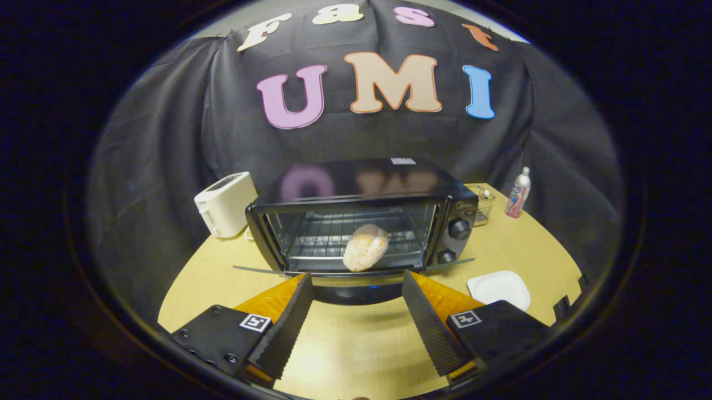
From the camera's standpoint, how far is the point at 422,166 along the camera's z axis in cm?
33.8

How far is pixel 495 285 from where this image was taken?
9.87 inches

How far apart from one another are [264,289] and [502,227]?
0.634 metres

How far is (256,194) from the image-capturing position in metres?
0.567

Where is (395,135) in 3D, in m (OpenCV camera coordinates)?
(0.133, -0.304, 0.620)

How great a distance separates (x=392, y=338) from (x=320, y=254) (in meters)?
0.221

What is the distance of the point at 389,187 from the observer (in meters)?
0.247

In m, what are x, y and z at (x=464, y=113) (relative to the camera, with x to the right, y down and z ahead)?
(0.419, -0.430, 0.546)

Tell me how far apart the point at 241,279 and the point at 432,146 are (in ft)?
2.577

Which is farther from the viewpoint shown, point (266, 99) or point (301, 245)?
point (266, 99)

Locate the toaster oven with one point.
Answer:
(361,216)

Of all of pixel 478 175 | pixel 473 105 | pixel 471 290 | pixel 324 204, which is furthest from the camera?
pixel 478 175

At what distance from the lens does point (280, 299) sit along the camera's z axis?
93 mm

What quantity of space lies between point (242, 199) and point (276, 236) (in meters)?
0.328

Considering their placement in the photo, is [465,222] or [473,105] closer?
[465,222]

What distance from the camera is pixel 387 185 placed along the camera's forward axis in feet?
0.832

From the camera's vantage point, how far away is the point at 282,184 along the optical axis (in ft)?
0.918

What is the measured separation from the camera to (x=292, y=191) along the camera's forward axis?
0.251 m

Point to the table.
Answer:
(356, 344)
